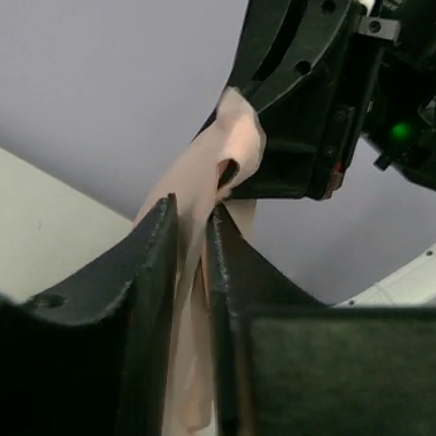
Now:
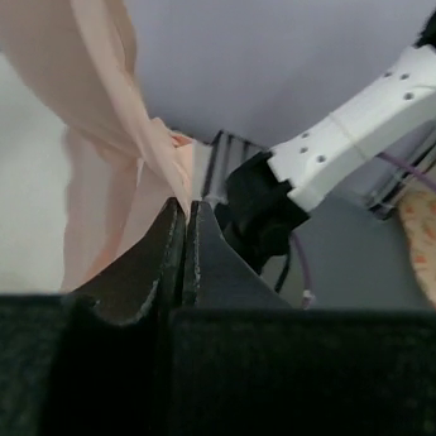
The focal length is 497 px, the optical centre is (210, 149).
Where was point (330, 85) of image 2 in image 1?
[375, 238]
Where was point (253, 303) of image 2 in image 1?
on the gripper
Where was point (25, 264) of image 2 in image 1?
hidden
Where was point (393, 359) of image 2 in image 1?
on the gripper
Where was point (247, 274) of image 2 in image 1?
on the gripper
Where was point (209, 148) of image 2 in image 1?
hidden
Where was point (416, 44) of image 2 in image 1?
out of view
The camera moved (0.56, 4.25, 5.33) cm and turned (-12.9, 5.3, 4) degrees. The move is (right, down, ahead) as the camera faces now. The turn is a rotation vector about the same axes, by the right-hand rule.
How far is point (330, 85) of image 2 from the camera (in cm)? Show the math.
In image 1: (375, 238)
Lens distortion: small
With the camera's turn undone = (375, 238) rotated by (12.9, -5.3, -4) degrees = (325, 115)
Parallax in y = 115 - 85 = 30 px
Pixels from centre = 115 - 149 = -34 px
Depth = (focal length * move down - pixels from centre * move ahead) / parallax = (497 * 4.25 - (-34) * 5.33) / 30 = (2112.25 - (-181.22)) / 30 = 2293.47 / 30 = 76.4 cm
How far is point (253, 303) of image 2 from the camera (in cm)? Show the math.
In image 1: it moves with the camera, so can't triangulate
Depth ~ 7.6 cm
